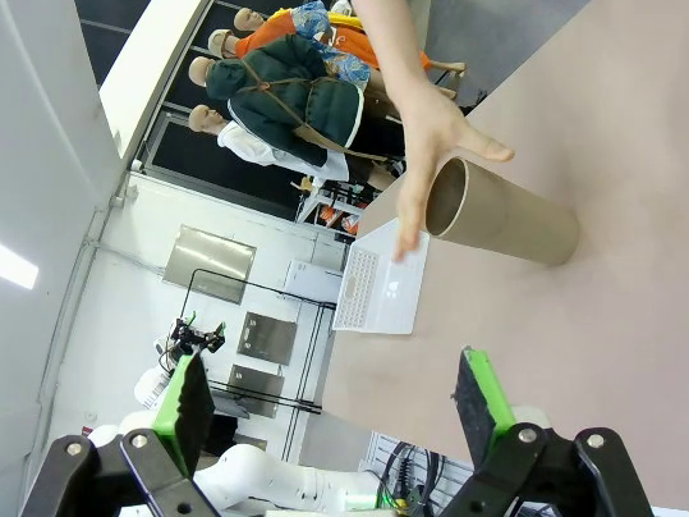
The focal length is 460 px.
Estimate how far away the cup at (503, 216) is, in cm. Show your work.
Real size ≈ 7.1 cm
Edges: (496, 250), (512, 183)
Size in the image = √((512 − 496)² + (250 − 183)²) = 69 px
Distance = focal length × real size ÷ size in the image = 460 × 7.1 ÷ 69 = 47.3 cm
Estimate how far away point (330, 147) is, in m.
2.342
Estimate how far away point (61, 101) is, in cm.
233.4
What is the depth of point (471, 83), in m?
2.852
